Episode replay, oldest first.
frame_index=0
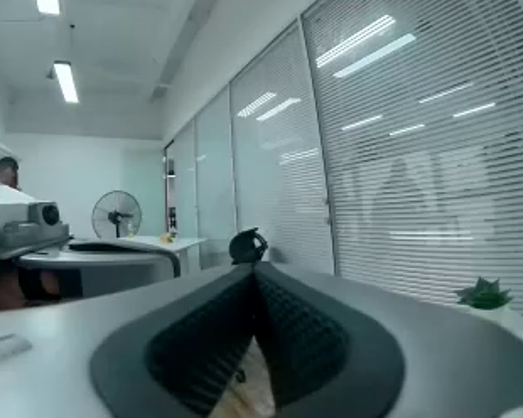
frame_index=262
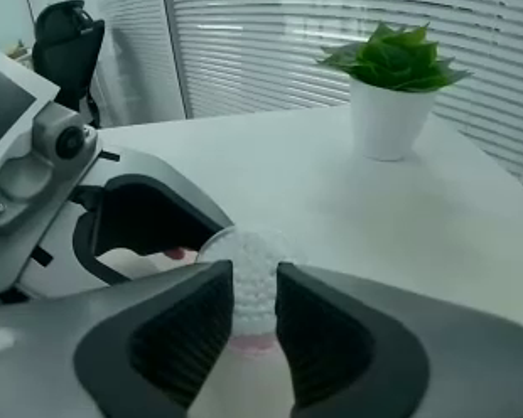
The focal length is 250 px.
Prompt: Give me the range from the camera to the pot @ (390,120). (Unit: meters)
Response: The depth is 0.25 meters.

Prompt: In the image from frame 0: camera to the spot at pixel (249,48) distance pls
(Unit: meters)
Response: Looks like 1.69 meters.

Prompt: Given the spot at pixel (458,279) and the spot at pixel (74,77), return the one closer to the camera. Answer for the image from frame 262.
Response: The spot at pixel (458,279).

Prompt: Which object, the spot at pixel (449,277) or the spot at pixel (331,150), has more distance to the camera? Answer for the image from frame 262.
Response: The spot at pixel (331,150) is further away.

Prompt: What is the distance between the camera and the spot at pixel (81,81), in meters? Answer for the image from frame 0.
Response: About 3.23 meters from the camera.

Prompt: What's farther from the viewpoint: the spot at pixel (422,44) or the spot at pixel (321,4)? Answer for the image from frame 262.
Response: The spot at pixel (321,4) is more distant.

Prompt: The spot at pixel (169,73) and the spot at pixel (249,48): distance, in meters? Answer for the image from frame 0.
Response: That's roughly 2.31 meters.

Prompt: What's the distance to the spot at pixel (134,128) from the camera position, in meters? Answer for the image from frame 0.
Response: That's 4.12 meters.

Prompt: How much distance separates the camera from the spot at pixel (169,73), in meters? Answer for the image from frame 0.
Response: 3.39 meters, roughly.

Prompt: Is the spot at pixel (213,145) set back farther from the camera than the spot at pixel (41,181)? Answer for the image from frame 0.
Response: Nope.

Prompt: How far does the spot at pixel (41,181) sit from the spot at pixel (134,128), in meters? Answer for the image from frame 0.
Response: 1.88 meters

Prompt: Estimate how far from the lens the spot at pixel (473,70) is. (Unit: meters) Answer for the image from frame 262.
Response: Depth: 0.32 meters.

